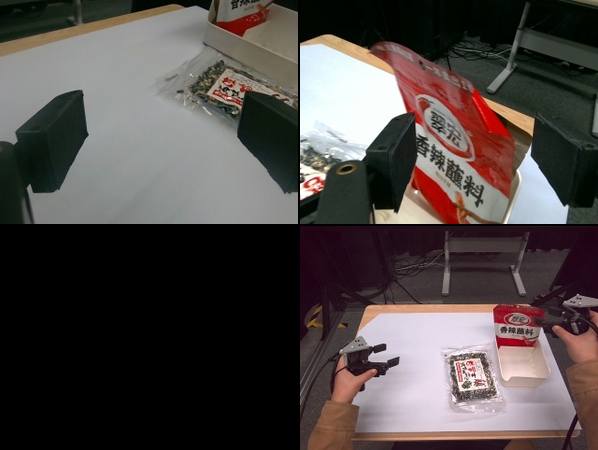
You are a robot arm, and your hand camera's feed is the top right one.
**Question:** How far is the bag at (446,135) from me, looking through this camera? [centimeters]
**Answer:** 19.9

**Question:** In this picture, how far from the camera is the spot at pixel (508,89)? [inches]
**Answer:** 64.3

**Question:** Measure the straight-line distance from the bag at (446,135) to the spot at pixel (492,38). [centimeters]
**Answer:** 212.7

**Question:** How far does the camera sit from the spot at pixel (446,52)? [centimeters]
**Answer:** 198.1

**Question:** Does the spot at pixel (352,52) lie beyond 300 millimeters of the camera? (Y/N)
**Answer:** Y.

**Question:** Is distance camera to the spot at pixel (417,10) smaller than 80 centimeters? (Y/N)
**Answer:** N.

